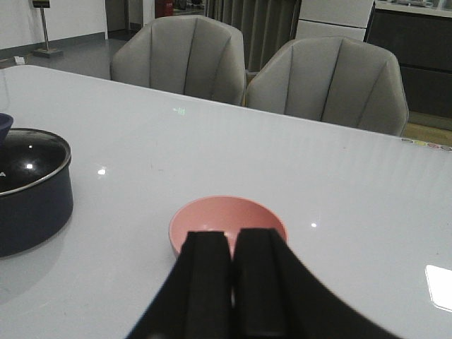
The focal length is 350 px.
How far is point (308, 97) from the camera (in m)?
1.142
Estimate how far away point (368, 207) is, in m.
0.559
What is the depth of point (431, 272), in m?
0.443
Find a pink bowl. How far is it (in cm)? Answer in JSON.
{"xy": [224, 213], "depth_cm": 44.5}
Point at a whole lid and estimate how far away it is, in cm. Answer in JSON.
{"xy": [33, 155], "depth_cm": 51.2}
